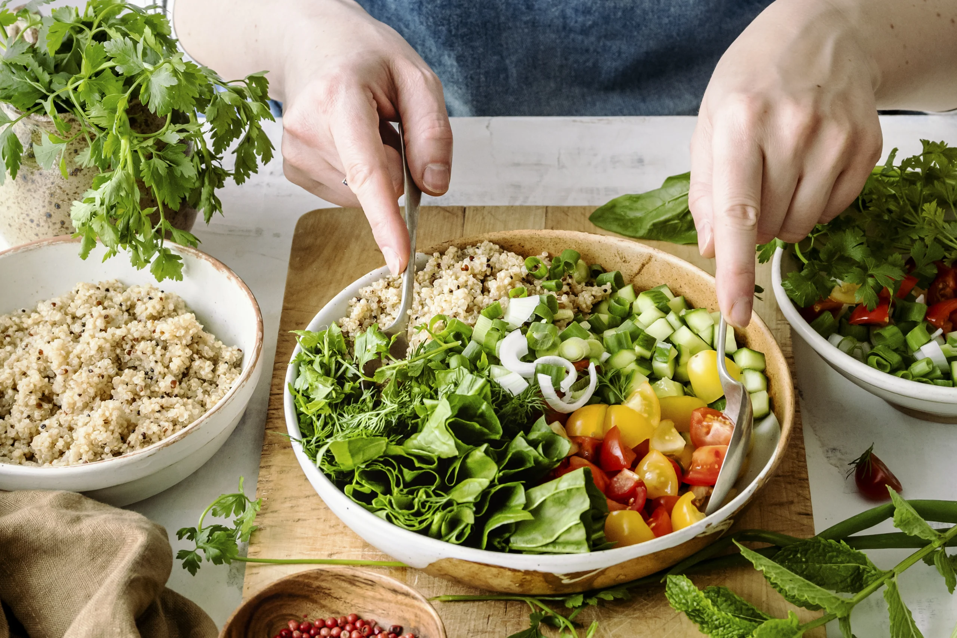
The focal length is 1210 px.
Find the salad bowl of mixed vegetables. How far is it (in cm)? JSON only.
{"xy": [537, 415], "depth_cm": 63.8}
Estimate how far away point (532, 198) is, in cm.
86.4
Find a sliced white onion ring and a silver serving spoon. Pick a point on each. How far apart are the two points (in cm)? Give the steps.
Sliced white onion ring: at (559, 401), depth: about 63.9 cm
Silver serving spoon: at (411, 267), depth: about 68.7 cm
Difference across the image: about 10.9 cm
Depth difference = 68.7 - 63.9 = 4.8 cm
Distance = sqrt(difference across the image^2 + depth difference^2) = sqrt(10.9^2 + 4.8^2) = 11.9 cm
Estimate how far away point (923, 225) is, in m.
0.688
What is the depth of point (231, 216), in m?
0.847
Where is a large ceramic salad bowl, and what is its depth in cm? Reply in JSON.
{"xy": [583, 563], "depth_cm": 56.7}
